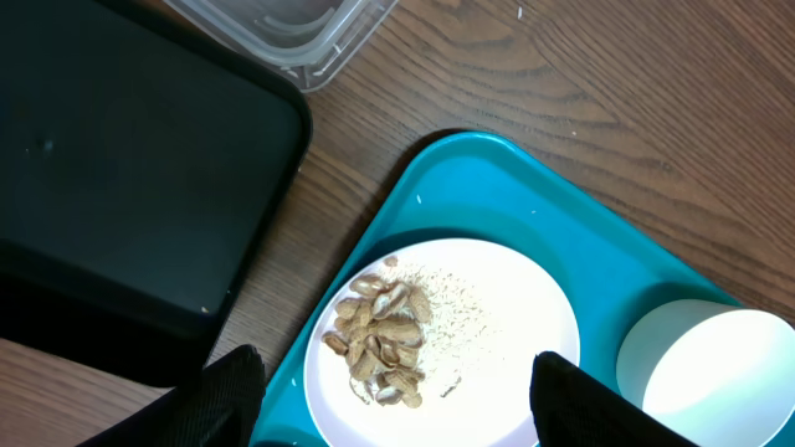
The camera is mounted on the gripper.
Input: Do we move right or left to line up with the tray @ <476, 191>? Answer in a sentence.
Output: In this image, the tray @ <476, 191> sits on the gripper's right.
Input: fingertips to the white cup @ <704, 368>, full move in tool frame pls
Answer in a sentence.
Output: It's 23.8 centimeters to the right, 16.4 centimeters down and 15.9 centimeters forward.
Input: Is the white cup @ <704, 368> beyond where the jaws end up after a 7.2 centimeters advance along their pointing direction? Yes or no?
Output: yes
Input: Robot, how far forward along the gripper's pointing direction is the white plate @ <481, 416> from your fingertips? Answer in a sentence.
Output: Measured along the approach axis, the fingertips are short of the white plate @ <481, 416> by 13.4 centimeters.
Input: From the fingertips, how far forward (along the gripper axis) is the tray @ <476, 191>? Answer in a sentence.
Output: Projected onto the approach axis, the distance from the fingertips to the tray @ <476, 191> comes to 17.4 centimeters.
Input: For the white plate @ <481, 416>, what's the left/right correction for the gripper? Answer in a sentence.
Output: The side-to-side move that centers the gripper on the white plate @ <481, 416> is 6.2 centimeters to the right.
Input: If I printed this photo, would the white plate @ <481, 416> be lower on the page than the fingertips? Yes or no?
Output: Yes.
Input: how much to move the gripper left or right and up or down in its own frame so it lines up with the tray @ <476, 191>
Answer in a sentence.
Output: It's 5.1 centimeters to the right and 2.4 centimeters down in the gripper's frame.
